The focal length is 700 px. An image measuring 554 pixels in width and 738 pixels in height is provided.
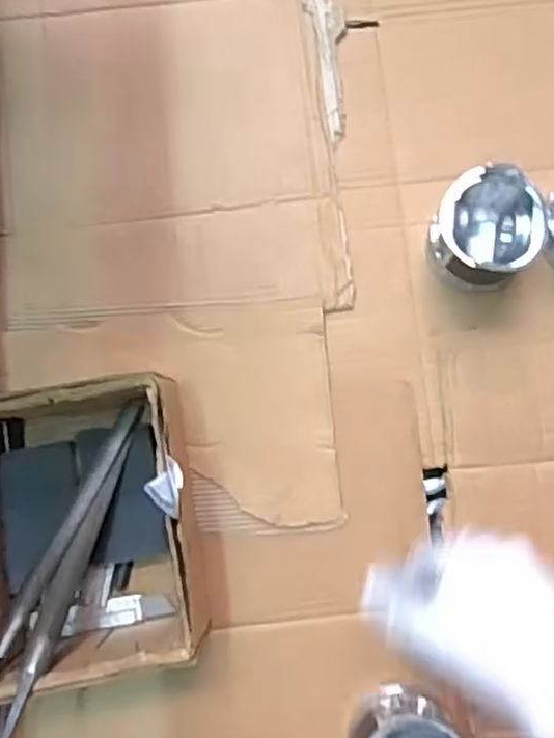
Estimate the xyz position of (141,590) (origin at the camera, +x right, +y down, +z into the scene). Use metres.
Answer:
(-0.106, 0.173, 0.576)

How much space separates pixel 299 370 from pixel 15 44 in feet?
1.28

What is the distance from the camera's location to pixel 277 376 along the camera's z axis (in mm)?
592

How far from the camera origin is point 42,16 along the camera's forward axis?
632 mm

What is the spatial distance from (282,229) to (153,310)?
132 mm

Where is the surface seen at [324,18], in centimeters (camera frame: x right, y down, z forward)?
(4.3, -32.0, 61.7)

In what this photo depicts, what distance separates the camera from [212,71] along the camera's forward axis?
24.61 inches

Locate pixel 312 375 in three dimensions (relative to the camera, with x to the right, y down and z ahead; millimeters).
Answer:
(31, 4, 590)

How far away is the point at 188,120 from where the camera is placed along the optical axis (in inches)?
24.54

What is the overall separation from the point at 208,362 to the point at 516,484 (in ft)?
0.90

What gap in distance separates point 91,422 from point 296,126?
12.36 inches

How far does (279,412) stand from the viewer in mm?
591

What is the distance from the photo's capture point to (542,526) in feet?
1.88

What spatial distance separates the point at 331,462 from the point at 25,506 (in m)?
0.24

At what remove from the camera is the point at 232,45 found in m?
0.63

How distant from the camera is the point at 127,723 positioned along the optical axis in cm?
58.0

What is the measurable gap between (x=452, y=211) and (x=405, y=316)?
104mm

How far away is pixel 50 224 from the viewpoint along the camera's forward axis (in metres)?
0.61
